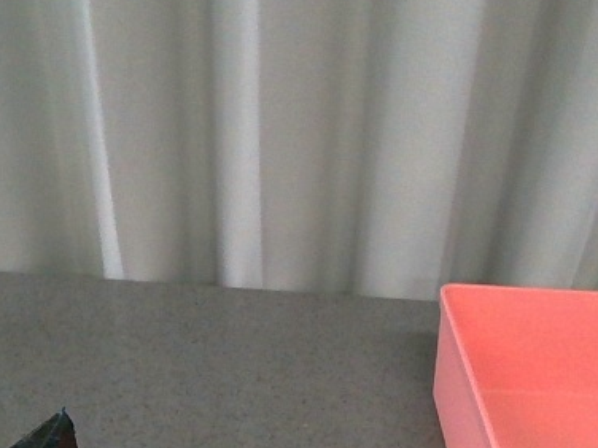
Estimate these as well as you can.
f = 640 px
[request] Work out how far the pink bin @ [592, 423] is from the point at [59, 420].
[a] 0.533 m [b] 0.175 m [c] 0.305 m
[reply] a
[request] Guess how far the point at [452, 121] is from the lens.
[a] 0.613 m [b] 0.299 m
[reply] a
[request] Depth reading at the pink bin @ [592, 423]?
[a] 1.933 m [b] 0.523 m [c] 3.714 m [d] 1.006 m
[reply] b
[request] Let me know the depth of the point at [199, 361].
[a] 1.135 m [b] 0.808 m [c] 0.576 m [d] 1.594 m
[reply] c
